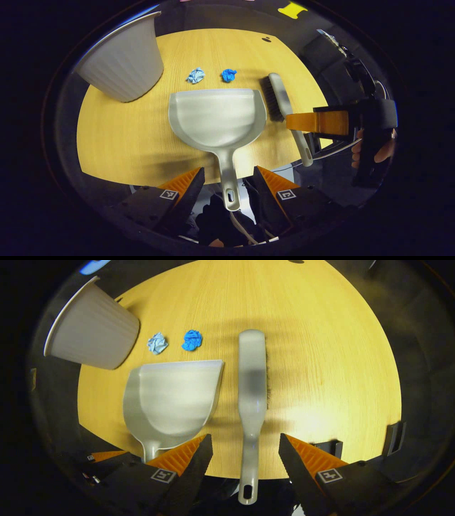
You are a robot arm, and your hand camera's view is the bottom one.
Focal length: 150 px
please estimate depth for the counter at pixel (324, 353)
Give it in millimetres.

203 mm

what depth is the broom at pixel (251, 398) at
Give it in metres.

0.177 m

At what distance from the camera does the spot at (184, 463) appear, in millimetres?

93 mm

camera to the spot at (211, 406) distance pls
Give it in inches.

8.6 in

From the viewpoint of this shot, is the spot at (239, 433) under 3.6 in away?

No

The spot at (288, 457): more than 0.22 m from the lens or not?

No

